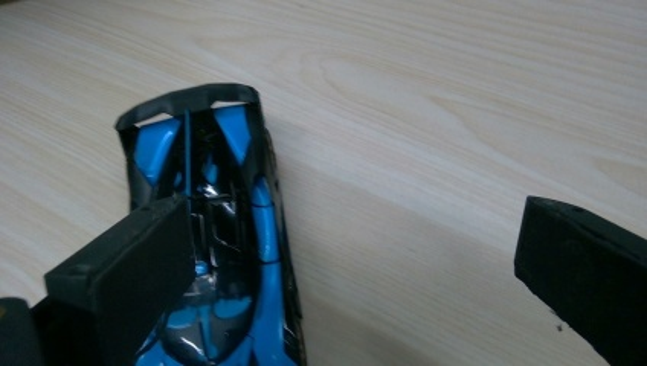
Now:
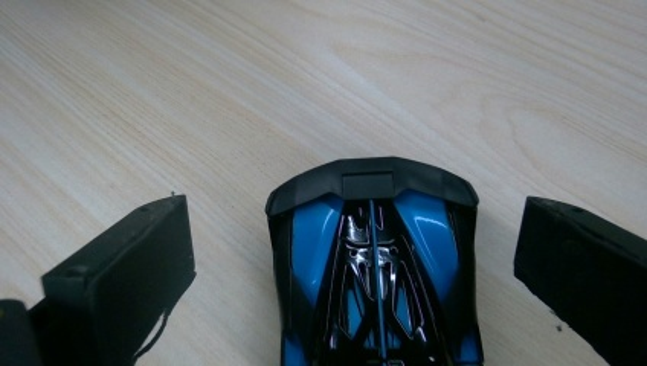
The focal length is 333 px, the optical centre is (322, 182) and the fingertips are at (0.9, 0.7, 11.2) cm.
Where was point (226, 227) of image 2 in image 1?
[109, 170]
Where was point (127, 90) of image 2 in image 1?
[32, 91]
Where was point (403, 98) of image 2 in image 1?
[244, 64]
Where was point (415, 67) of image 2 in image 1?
[254, 44]
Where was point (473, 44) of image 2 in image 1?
[296, 23]
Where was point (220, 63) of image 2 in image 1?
[108, 62]
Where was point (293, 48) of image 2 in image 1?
[165, 44]
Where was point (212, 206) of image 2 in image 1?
[98, 157]
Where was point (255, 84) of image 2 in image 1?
[135, 72]
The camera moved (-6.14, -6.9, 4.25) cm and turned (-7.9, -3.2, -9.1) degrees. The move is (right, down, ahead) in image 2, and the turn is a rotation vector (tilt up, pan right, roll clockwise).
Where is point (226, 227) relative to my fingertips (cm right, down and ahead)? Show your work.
In image 1: (109, 170)
Lens distortion: small
Corrected for the turn = (109, 170) rotated by (7.9, 3.2, 9.1) degrees = (138, 93)
Parallax in y = 93 − 227 = -134 px
Pixels from centre = 93 − 182 = -89 px
Depth = (focal length × move down − pixels from centre × move ahead) / parallax = (333 × (-6.9) − (-89) × 4.25) / (-134) = (-2297.7 − (-378.25)) / (-134) = -1919.45 / (-134) = 14.3 cm
Right of the camera = (x − centre x) × depth / focal length = (226 − 322) × 14.3 / 333 = -4.1 cm
Down from the camera = (y − centre y) × depth / focal length = (227 − 182) × 14.3 / 333 = 1.9 cm
Offset = (right, down, depth) − fingertips = (-4.1, 1.9, 14.3) − (0.9, 0.7, 11.2) = (-5.0, 1.2, 3.1) cm
Would closing now pinch that exact spot? no
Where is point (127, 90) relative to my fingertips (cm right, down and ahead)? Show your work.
In image 1: (32, 91)
Lens distortion: small
Corrected for the turn = (32, 91) rotated by (7.9, 3.2, 9.1) degrees = (69, 0)
Parallax in y = 0 − 90 = -90 px
Pixels from centre = 0 − 182 = -182 px
Depth = (focal length × move down − pixels from centre × move ahead) / parallax = (333 × (-6.9) − (-182) × 4.25) / (-90) = (-2297.7 − (-773.5)) / (-90) = -1524.2 / (-90) = 16.9 cm
Right of the camera ≈ -10.0 cm
Down from the camera ≈ -4.8 cm
Offset = (right, down, depth) − fingertips = (-10.0, -4.8, 16.9) − (0.9, 0.7, 11.2) = (-10.9, -5.5, 5.7) cm
Would closing now pinch that exact spot? no
